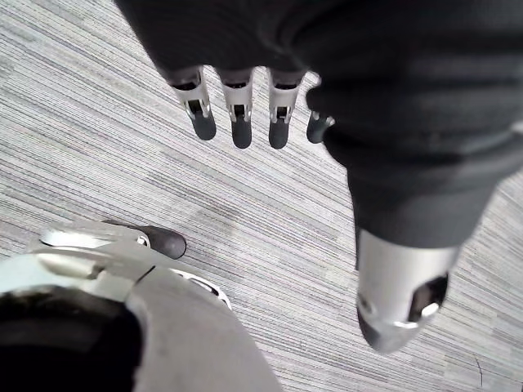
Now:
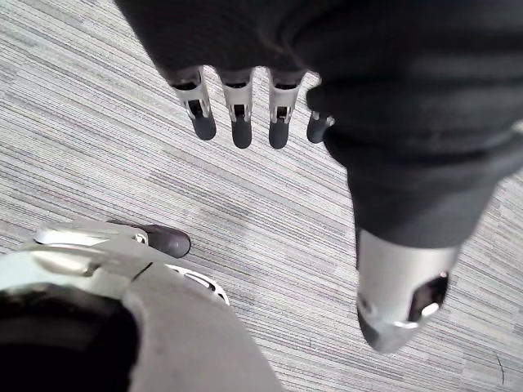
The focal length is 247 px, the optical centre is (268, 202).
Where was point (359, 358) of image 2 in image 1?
[347, 359]
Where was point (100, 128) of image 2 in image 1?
[98, 127]
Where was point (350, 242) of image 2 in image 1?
[341, 247]
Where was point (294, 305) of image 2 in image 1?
[286, 308]
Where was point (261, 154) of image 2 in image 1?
[258, 159]
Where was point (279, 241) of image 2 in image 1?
[273, 244]
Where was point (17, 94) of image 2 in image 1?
[13, 89]
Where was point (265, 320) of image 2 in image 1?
[258, 322]
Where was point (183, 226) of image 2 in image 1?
[179, 228]
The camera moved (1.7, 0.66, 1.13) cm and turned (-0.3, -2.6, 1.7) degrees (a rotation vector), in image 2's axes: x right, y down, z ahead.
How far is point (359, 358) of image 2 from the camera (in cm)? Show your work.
Same point in image 1: (347, 359)
Lens distortion: small
With the camera's turn undone = (347, 359) rotated by (0.3, 2.6, -1.7) degrees = (364, 357)
Disparity in x = 364 - 359 = 5 px, too small to triangulate
Depth ≈ 61.6 cm
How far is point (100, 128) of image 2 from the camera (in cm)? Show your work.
Same point in image 1: (98, 127)
Lens distortion: small
With the camera's turn undone = (98, 127) rotated by (0.3, 2.6, -1.7) degrees = (112, 133)
Disparity in x = 112 - 100 = 12 px
Pixels from centre = 112 - 268 = -156 px
Depth = (focal length · move right - pixels from centre · move ahead) / disparity = (247 · 1.7 - (-156) · 1.13) / 12 = (419.9 - (-176.28)) / 12 = 596.18 / 12 = 49.7 cm
